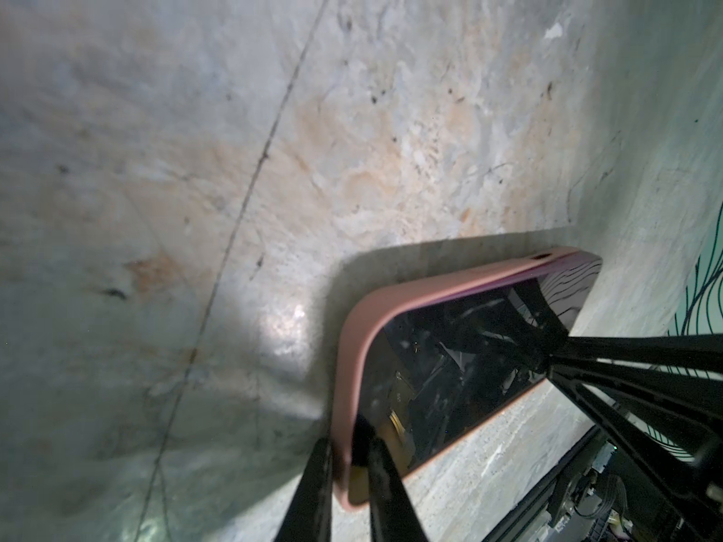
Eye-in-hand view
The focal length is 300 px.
With the gripper as reference, the pink phone case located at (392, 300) sits to the right.
In the gripper's frame, the pink phone case's up/down displacement from the approach line is 4.7cm up.
The pink phone case lies at roughly 8.1cm from the camera.
